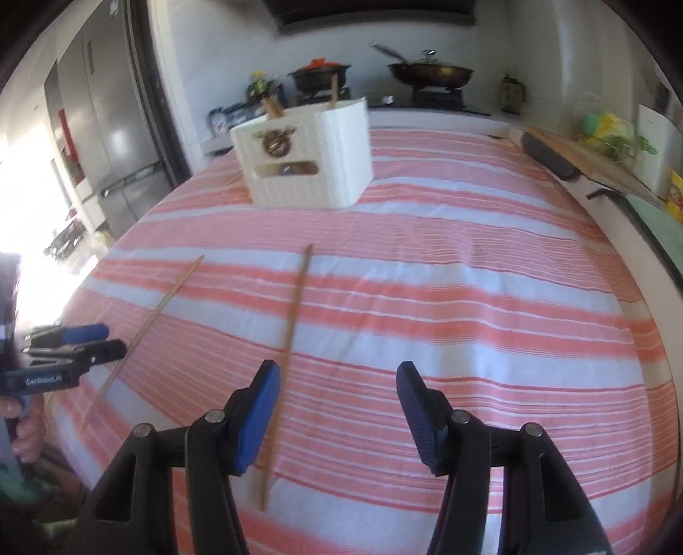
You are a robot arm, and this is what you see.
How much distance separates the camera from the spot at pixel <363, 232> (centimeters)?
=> Around 27.0 cm.
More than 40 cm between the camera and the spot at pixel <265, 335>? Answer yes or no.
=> No.
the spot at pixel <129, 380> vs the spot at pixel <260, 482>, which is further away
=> The spot at pixel <129, 380>.
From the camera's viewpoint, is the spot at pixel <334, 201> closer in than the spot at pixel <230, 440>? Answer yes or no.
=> No.
